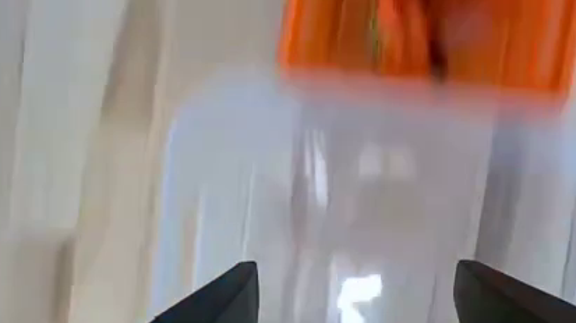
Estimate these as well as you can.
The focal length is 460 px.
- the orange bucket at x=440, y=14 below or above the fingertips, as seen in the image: above
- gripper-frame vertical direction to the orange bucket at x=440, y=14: up
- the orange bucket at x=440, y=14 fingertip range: 15 centimetres
